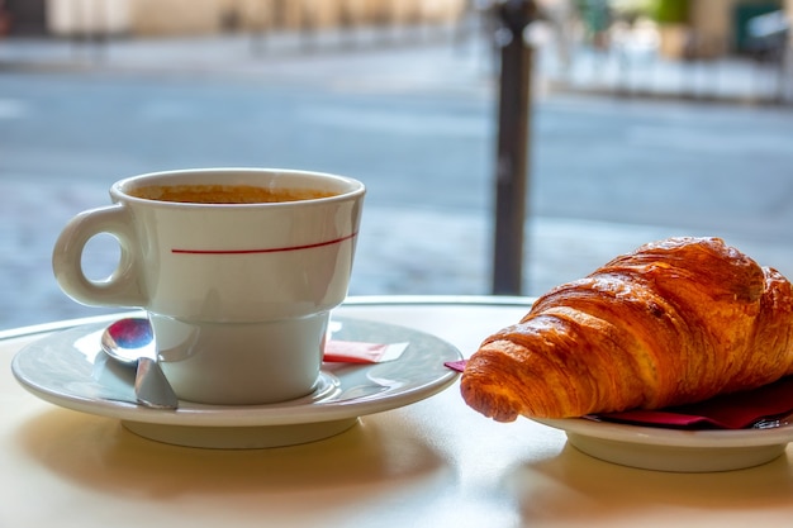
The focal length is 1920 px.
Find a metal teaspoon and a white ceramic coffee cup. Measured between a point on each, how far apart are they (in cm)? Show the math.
Metal teaspoon: pixel (142, 357), depth ≈ 64.4 cm
White ceramic coffee cup: pixel (226, 277), depth ≈ 62.1 cm
Gap across the image ≈ 4.0 cm
Depth gap = 64.4 - 62.1 = 2.3 cm
Straight-line distance = √(gap across the image² + depth gap²) = √(4.0² + 2.3²) = 4.6 cm
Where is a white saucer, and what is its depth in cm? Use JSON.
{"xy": [243, 424], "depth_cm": 60.3}
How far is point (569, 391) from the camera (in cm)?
58.9
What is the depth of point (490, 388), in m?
0.584
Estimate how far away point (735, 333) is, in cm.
61.9
